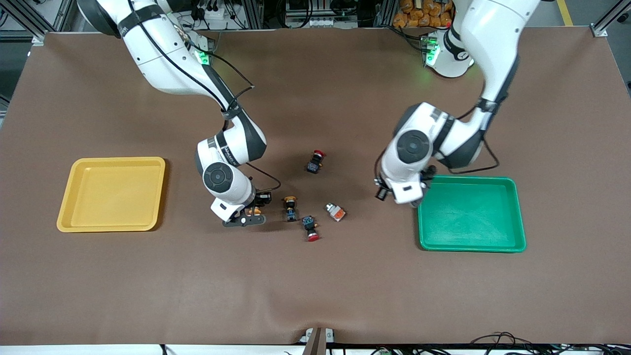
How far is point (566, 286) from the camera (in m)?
0.990
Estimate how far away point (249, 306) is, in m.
0.987
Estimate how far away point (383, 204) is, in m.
1.092
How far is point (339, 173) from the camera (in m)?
1.137
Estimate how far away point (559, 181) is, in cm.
111.1
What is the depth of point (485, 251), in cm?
102.1
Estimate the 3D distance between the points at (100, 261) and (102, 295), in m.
0.106
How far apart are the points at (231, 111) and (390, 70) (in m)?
0.773
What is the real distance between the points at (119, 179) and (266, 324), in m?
0.716
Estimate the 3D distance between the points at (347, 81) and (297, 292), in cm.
79.7
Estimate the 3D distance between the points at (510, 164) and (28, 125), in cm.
178.4
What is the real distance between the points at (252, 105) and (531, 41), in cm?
116.9
